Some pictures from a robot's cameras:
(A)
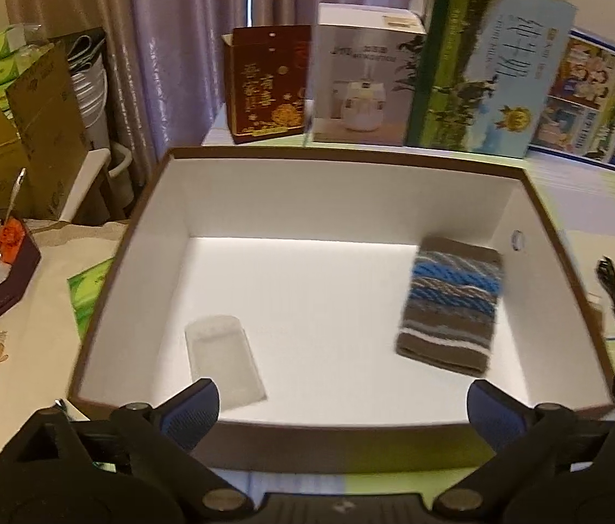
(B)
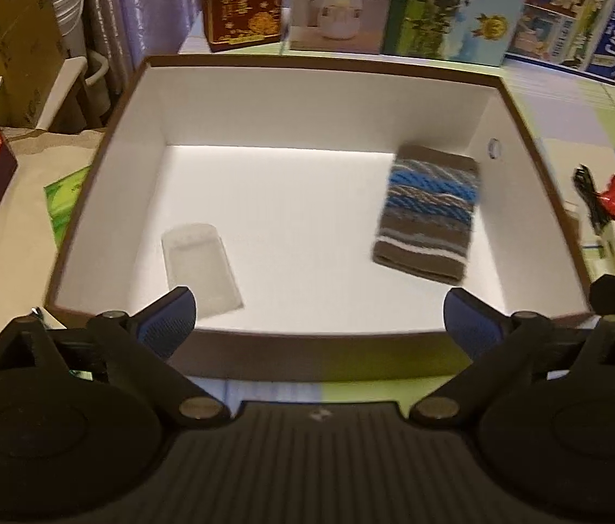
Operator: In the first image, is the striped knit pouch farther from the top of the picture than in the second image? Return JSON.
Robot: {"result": "yes"}
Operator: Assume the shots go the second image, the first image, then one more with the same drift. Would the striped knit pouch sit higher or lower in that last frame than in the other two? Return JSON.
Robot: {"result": "lower"}
